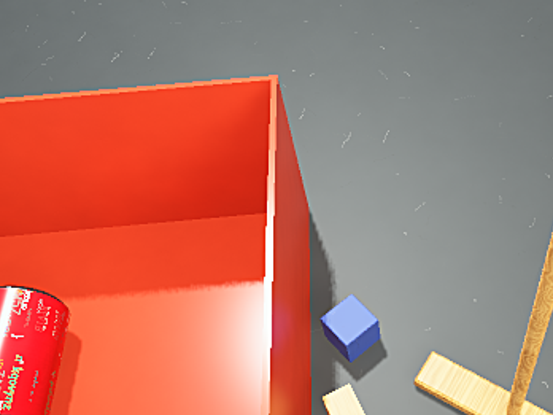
the can at column 3, row 371 depth from viewpoint: 54.0 cm
the point at column 467, row 291 z distance from camera: 58.3 cm
the point at column 53, row 180 depth from viewpoint: 64.2 cm
the point at column 2, row 325 to the point at column 53, row 180 dist: 13.9 cm
